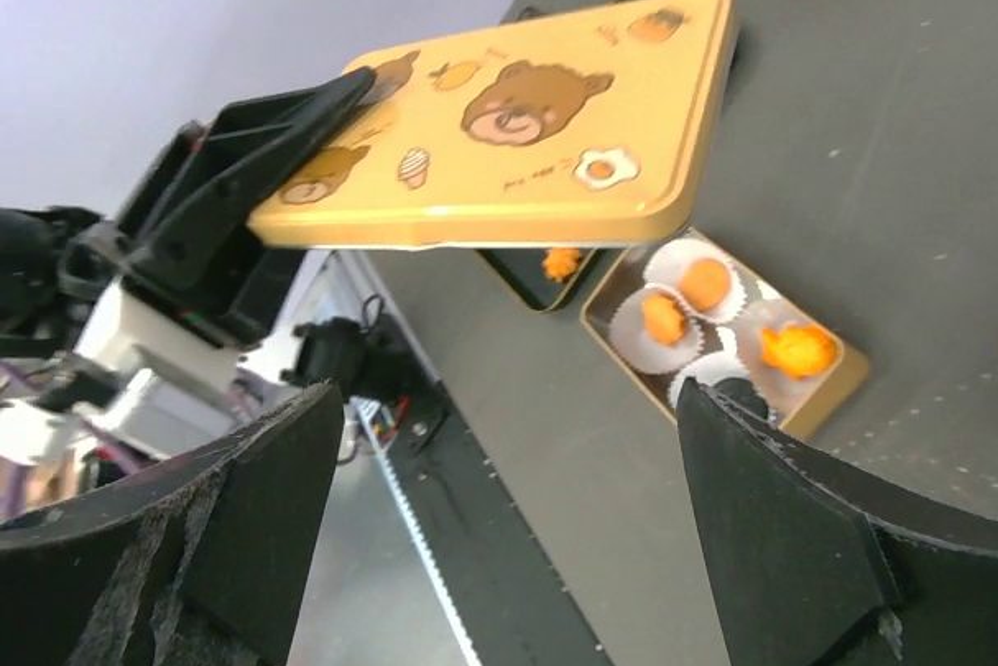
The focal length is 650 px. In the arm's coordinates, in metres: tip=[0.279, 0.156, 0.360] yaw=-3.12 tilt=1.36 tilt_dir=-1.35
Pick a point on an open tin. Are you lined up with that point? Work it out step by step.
Open tin: at (831, 388)
Where the gripper would land, going straight down: (898, 511)
Error right in the image ≈ -0.015 m
Error up in the image ≈ 0.073 m
Image right, in the arm's axes = (cos(yaw), sin(yaw)) = (cos(-3.12), sin(-3.12)) = (-1.000, -0.022)
Image up, in the arm's axes = (-sin(yaw), cos(yaw)) = (0.022, -1.000)
Move = error right × image right + error up × image up = -0.015 × (-1.000, -0.022) + 0.073 × (0.022, -1.000) = (0.017, -0.073) m
Target = tip + move = (0.279, 0.156) + (0.017, -0.073) = (0.296, 0.083) m
Distance to move = √(0.017² + (-0.073)²) = 0.075 m
Lined up (within 0.02 m)? 0.075 ≥ 0.02, so no
